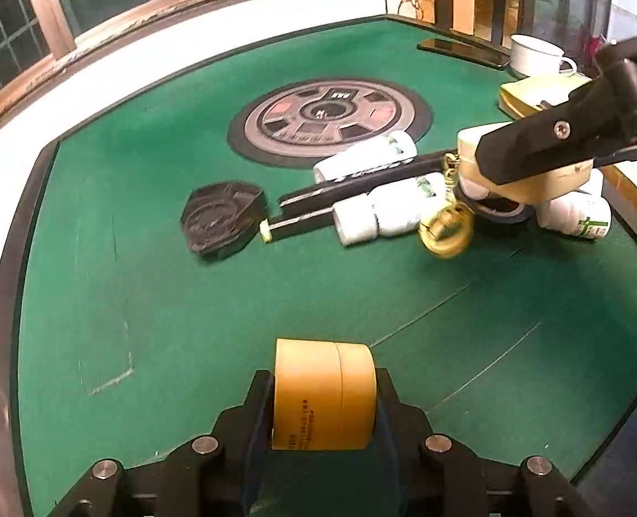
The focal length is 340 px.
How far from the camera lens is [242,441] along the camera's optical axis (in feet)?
0.243

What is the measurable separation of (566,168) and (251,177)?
26.0cm

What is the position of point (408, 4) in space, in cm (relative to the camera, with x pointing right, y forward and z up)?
(46.0, 139.1, 134.4)

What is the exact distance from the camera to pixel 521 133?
82 mm

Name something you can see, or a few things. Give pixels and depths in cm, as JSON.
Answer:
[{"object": "table", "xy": [113, 258], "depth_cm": 26.9}]

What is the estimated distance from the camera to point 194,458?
0.215ft

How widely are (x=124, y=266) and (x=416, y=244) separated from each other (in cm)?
23.6

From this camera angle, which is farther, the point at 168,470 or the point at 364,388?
the point at 364,388

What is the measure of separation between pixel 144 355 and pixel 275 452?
0.112 m

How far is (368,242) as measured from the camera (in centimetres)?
23.7

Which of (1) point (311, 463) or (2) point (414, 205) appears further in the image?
(2) point (414, 205)

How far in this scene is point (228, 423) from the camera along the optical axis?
8.2cm

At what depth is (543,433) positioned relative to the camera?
13.7 centimetres

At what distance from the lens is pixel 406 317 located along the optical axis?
0.196 m

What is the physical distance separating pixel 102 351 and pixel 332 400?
19.9 cm

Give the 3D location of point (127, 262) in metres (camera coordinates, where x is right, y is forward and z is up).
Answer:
(-0.164, 0.263, 0.000)

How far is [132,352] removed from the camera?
0.205 meters
